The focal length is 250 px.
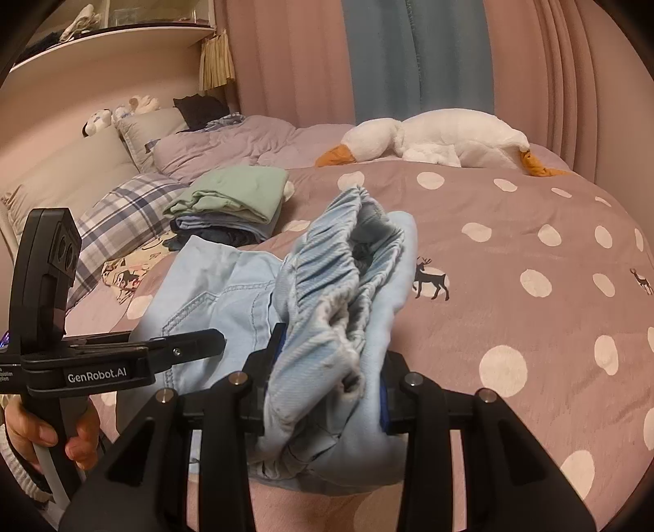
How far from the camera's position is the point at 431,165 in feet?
1.880

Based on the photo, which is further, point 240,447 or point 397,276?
point 397,276

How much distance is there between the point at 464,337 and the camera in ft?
0.887

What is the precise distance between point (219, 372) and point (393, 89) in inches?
55.07

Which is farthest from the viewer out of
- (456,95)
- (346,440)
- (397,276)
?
(456,95)

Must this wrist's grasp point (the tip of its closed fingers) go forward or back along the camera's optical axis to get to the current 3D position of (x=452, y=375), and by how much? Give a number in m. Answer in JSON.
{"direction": "forward", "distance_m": 0.103}

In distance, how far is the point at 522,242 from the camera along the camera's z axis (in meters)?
0.397

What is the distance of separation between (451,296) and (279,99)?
154.8 cm

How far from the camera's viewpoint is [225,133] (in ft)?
3.373

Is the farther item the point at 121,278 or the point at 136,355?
the point at 121,278

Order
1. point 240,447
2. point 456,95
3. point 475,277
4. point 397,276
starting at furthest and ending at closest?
point 456,95 > point 475,277 > point 397,276 > point 240,447

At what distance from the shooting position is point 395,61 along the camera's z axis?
36.53 inches

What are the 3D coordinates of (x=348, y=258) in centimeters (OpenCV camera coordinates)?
(0.8, -0.4, 10.1)

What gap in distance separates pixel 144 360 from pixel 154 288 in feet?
1.432

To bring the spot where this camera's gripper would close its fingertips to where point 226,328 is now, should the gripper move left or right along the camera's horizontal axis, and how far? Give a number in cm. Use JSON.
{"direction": "left", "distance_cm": 7.4}

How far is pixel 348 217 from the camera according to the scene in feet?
0.370

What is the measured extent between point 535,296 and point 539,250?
15.1 cm

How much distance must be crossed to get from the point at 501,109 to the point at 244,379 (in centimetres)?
149.6

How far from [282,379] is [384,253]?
76mm

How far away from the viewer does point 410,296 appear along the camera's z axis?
0.344 m

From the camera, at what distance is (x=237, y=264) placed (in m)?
0.202

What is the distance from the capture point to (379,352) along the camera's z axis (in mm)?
89

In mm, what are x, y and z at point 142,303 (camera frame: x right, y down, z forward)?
(-369, 71, 396)

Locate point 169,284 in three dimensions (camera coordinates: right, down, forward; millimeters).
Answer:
(-140, 15, 190)

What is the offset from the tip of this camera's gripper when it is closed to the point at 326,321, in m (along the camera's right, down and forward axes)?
(-0.002, -0.018, -0.044)

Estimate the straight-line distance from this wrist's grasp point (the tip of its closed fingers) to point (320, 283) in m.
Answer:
0.040

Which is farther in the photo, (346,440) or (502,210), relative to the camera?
(502,210)
